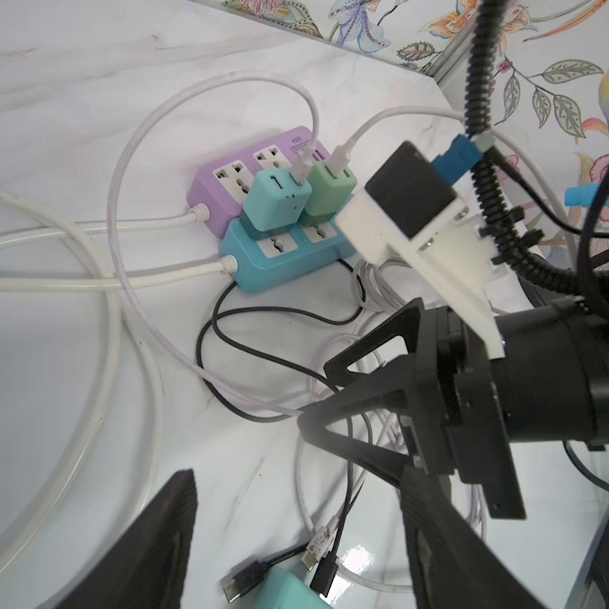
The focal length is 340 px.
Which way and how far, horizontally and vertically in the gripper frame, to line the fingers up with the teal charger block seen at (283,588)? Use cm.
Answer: Go 0.9 cm left and 12.7 cm down.
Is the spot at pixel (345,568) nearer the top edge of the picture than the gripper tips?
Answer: No.
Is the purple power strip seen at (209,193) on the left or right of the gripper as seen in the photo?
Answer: Should be left.
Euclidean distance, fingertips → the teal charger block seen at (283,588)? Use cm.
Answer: The gap is 13.2 cm.
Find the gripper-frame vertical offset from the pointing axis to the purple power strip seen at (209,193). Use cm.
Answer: Go 3.6 cm up.
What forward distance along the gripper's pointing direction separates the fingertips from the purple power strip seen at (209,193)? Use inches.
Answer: About 8.2 in along the axis.
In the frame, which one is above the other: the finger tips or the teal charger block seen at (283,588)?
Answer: The finger tips appear above the teal charger block seen at (283,588) in the frame.
